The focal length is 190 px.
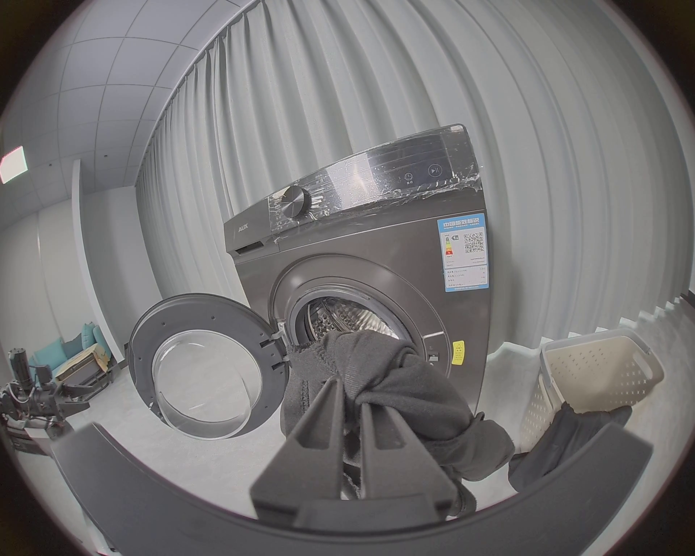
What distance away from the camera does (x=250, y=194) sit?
3.358 feet

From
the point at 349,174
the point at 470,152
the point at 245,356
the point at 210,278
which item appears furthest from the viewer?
the point at 210,278

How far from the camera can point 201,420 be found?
1.230ft

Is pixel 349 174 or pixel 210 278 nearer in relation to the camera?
pixel 349 174

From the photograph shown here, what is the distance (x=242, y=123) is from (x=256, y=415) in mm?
1509

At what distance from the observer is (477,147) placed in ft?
1.77

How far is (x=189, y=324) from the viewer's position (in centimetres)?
36.1

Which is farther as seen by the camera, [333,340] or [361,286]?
[361,286]

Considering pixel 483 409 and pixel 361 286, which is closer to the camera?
pixel 361 286

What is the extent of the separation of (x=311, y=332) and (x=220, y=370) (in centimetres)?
27.5

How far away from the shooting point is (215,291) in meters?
1.56

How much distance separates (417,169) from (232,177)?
4.212 feet

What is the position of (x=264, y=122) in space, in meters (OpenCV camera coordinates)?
(-0.492, -0.900, 0.850)

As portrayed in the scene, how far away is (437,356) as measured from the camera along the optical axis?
1.052ft

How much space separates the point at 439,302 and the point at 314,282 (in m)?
0.25

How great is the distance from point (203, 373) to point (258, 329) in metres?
0.20

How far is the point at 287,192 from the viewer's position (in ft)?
1.06

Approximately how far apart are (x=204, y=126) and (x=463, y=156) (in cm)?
186.7

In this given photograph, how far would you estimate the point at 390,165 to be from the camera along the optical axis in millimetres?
245

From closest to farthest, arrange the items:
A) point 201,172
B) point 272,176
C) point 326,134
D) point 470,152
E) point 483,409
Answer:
1. point 470,152
2. point 483,409
3. point 326,134
4. point 272,176
5. point 201,172

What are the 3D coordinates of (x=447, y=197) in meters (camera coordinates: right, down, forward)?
(0.136, -0.108, 0.228)

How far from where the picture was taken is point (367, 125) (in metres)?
0.65

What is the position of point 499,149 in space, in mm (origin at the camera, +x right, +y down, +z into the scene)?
(632, -535, 558)
